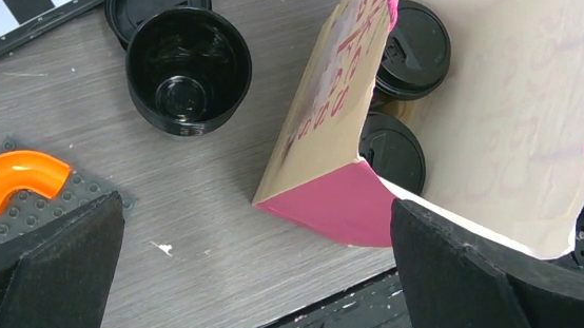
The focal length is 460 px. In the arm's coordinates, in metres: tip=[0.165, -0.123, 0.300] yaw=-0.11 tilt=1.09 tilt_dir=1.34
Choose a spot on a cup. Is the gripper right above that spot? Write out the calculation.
Cup: at (187, 50)
Going straight down, the gripper lands at: (189, 231)
Offset right in the picture ~ -0.013 m
Offset up in the picture ~ 0.146 m
Picture right, in the arm's axes = (cos(yaw), sin(yaw)) = (cos(-0.11), sin(-0.11)) = (0.994, -0.110)
Picture up, in the arm's axes = (-sin(yaw), cos(yaw)) = (0.110, 0.994)
Move = offset right * picture right + offset up * picture up = -0.013 * (0.994, -0.110) + 0.146 * (0.110, 0.994) = (0.003, 0.147) m
Goal = tip + move = (0.165, -0.123) + (0.003, 0.147) = (0.168, 0.024) m
Length of the move = sqrt(0.003**2 + 0.147**2) = 0.147 m
Lined up (within 0.02 m)? 0.147 >= 0.02, so no
